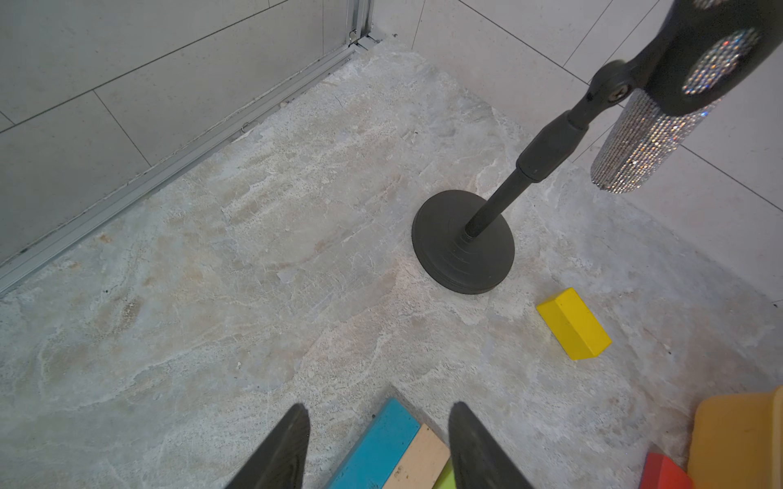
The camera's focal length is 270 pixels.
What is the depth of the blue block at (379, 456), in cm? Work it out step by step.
Physical size: about 3.0 cm
Opposite edges: (358, 441), (394, 467)
Size in the image = sqrt((394 - 358)^2 + (467 - 441)^2) = 44 px
Depth = focal length * physical size / size in the image = 270 * 3.0 / 44 = 18.4 cm
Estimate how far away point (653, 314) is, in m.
0.31
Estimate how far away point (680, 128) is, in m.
0.15
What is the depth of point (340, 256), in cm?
26.2
